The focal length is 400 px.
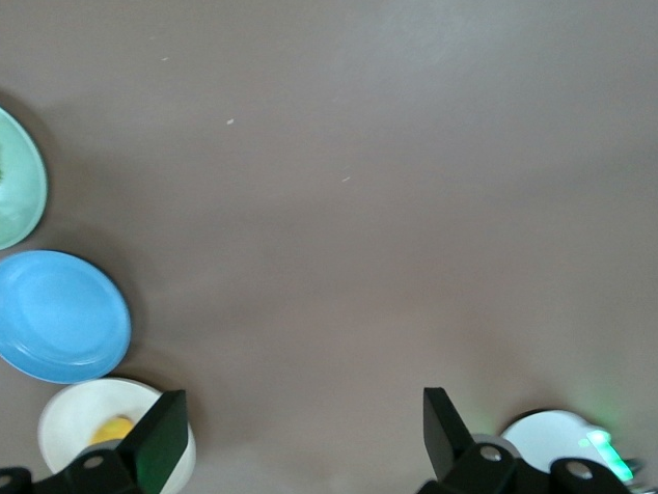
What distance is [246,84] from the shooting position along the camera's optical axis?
18.90 inches

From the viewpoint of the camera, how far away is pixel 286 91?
1.583 ft

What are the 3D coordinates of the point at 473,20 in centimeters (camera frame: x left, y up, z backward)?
(-16.7, 26.1, -45.9)

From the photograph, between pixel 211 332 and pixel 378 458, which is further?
pixel 378 458

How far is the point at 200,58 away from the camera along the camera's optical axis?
0.471 m

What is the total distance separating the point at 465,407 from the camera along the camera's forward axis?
2.037ft

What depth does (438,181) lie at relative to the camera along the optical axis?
51.5 cm

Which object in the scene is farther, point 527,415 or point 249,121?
point 527,415

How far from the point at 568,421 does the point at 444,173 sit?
43.1 cm

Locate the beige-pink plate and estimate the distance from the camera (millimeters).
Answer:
[74,414], 591 millimeters

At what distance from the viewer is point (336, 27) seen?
0.461 metres

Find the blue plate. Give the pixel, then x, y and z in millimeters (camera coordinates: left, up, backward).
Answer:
[59, 316], at (377, -97, -559)

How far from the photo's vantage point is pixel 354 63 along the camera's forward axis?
473mm

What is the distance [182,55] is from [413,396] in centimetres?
56.6

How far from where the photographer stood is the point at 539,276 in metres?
0.555

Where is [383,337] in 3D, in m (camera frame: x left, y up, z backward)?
(-0.079, -0.132, -0.583)

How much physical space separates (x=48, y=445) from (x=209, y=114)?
0.534 metres

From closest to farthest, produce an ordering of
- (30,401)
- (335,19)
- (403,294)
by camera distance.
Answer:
(335,19), (403,294), (30,401)

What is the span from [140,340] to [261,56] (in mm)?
425

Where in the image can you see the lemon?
[113,429]
